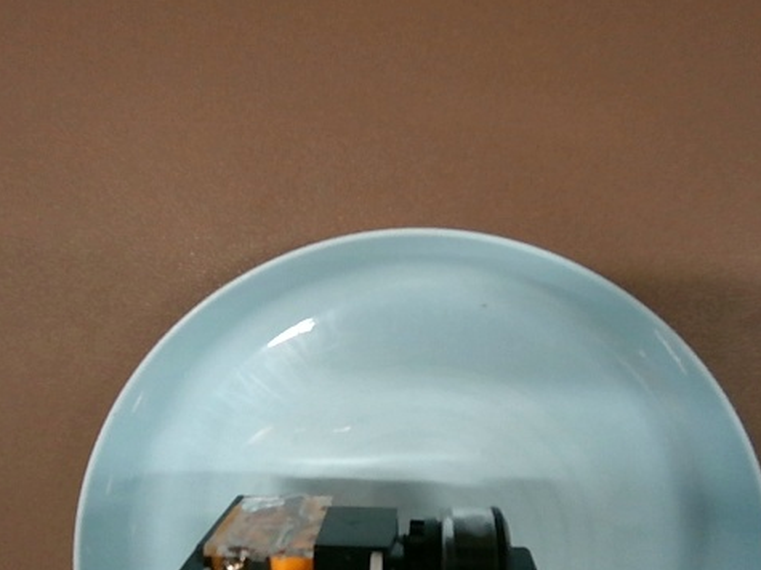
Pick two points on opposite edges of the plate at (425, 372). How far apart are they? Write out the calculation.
Actual size ~ 16.9 cm
Edge pixels: (107, 417), (755, 460)
Size in pixels = sqrt((755 - 107)**2 + (460 - 417)**2) = 649 px
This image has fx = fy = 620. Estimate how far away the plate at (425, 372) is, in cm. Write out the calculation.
Distance = focal length * actual size / size in pixels = 620 * 16.9 / 649 = 16.1 cm
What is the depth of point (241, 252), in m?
0.179
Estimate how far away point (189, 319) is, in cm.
16.2
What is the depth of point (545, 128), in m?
0.173
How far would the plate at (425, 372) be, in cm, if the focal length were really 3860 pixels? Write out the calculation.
Distance = focal length * actual size / size in pixels = 3860 * 16.9 / 649 = 100.5 cm
